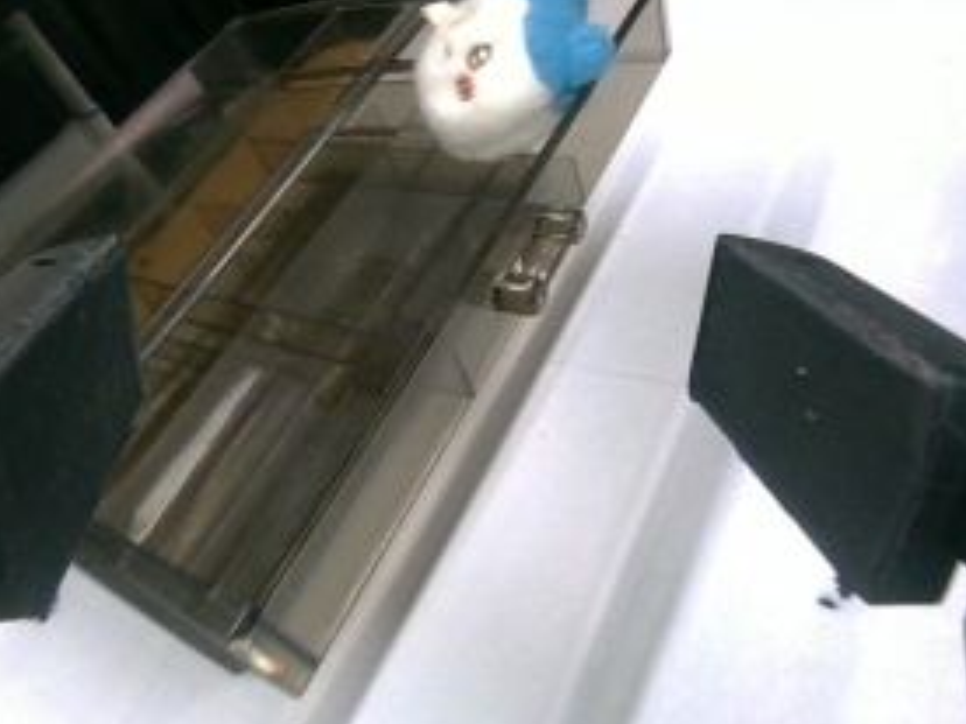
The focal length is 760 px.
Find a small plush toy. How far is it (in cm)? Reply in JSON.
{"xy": [516, 50], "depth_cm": 21.0}
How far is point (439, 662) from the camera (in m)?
0.219
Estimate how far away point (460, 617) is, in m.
0.226
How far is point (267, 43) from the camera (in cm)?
34.6
